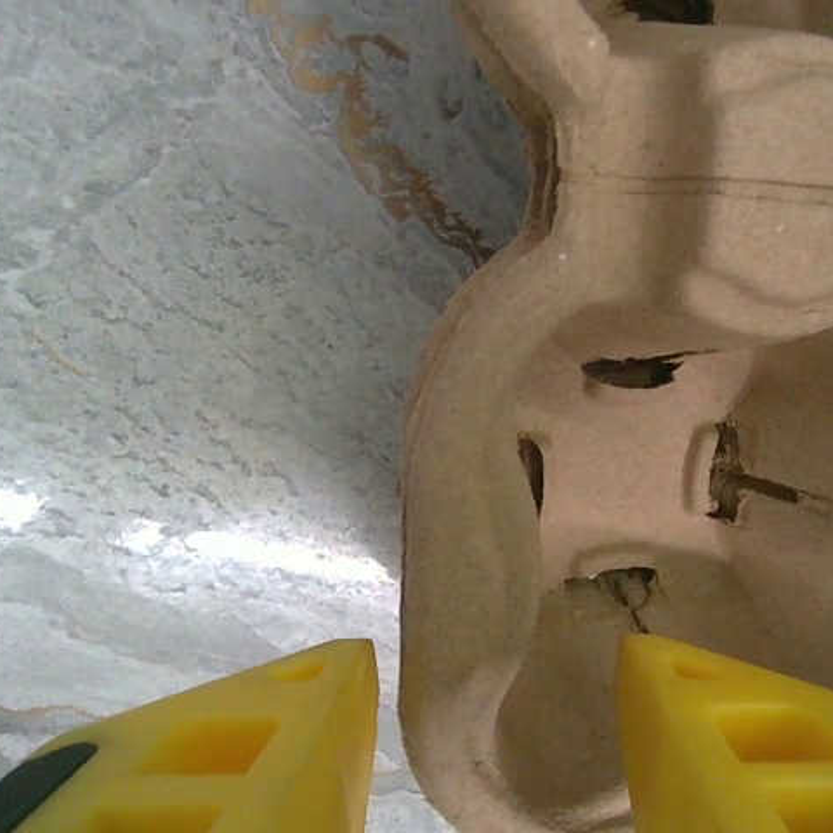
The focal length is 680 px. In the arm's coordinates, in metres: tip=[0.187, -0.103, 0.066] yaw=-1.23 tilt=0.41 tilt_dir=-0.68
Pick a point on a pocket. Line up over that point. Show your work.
Pocket: at (498, 674)
Going straight down, the gripper lands at: (493, 673)
Gap right in the picture ≈ 0.001 m
Gap up in the picture ≈ 0.000 m
Picture right, in the arm's axes = (cos(yaw), sin(yaw)) = (cos(-1.23), sin(-1.23)) = (0.334, -0.942)
Picture up, in the arm's axes = (-sin(yaw), cos(yaw)) = (0.942, 0.334)
Move = gap right × picture right + gap up × picture up = 0.001 × (0.334, -0.942) + 0.000 × (0.942, 0.334) = (0.000, -0.001) m
Target = tip + move = (0.187, -0.103) + (0.000, -0.001) = (0.187, -0.104) m
Length of the move = √(0.000² + (-0.001)²) = 0.001 m
Lined up already (within 0.02 m)? 0.001 < 0.02, so yes
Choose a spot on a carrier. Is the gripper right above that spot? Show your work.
Carrier: at (684, 347)
Going straight down, the gripper lands at: (493, 673)
Gap right in the picture ≈ 0.037 m
Gap up in the picture ≈ 0.041 m
Picture right, in the arm's axes = (cos(yaw), sin(yaw)) = (cos(-1.23), sin(-1.23)) = (0.334, -0.942)
Picture up, in the arm's axes = (-sin(yaw), cos(yaw)) = (0.942, 0.334)
Move = gap right × picture right + gap up × picture up = 0.037 × (0.334, -0.942) + 0.041 × (0.942, 0.334) = (0.051, -0.021) m
Target = tip + move = (0.187, -0.103) + (0.051, -0.021) = (0.238, -0.124) m
Length of the move = √(0.051² + (-0.021)²) = 0.055 m
Lined up (within 0.02 m)? 0.055 ≥ 0.02, so no
